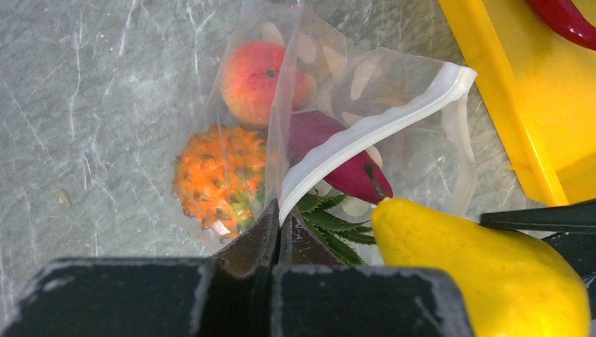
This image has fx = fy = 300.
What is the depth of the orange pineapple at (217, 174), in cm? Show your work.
True size ≈ 8.7 cm
Edges: (214, 229), (221, 126)
Apparent size = sqrt((221 - 214)^2 + (229 - 126)^2) = 103 px
Distance from the camera = focal length * true size / apparent size = 300 * 8.7 / 103 = 25.3 cm
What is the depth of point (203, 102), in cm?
32.2
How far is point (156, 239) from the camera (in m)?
0.338
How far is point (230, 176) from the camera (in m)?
0.234
